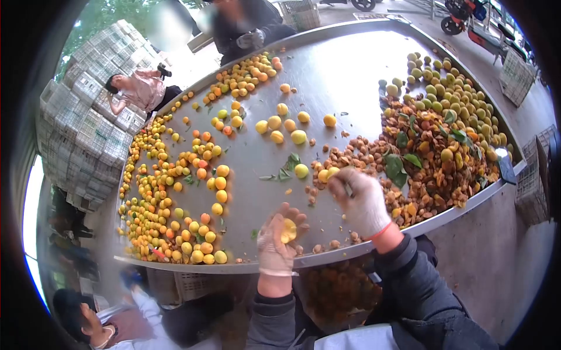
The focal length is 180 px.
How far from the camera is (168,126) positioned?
90.0 cm

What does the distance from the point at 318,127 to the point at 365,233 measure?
38.8 centimetres

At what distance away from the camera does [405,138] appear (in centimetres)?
41.6

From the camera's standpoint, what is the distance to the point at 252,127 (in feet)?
2.146

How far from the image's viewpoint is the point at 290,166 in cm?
52.5

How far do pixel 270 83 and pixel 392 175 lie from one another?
63.1cm

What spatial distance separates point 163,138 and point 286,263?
101.3 centimetres

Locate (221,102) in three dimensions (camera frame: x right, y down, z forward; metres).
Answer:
(-0.335, -0.369, 0.796)

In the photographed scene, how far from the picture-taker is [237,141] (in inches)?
25.74

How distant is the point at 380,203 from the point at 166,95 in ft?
5.704

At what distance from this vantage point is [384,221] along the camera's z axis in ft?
0.823

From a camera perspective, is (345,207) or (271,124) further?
(271,124)

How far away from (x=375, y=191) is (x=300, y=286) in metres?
0.484

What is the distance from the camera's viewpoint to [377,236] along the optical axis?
0.250m

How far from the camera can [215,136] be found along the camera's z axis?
2.328ft

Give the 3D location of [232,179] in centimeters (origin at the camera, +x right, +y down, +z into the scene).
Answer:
(-18.5, 1.1, 58.0)

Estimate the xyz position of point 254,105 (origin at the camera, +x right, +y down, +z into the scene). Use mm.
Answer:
(-143, -296, 693)

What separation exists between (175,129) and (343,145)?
2.965 feet

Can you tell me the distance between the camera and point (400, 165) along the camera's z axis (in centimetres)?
40.8
